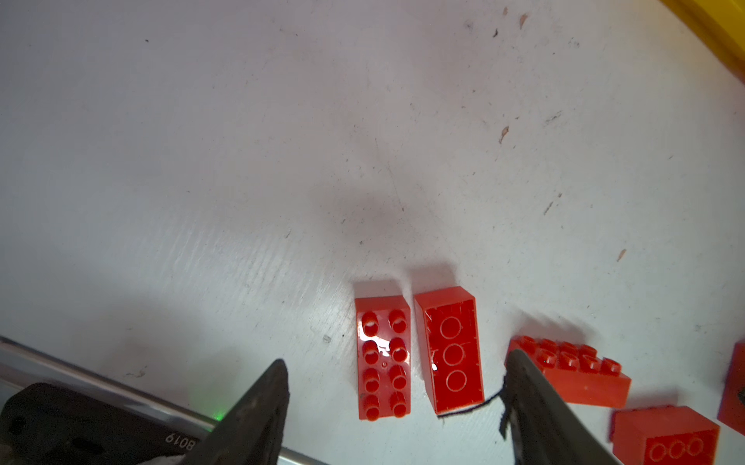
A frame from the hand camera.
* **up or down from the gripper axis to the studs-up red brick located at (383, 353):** down
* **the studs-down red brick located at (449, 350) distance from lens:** 15.4 cm
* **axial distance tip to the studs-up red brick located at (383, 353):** 4.3 cm
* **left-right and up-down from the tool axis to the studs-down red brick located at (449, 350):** 4.5 cm right; 4.2 cm down
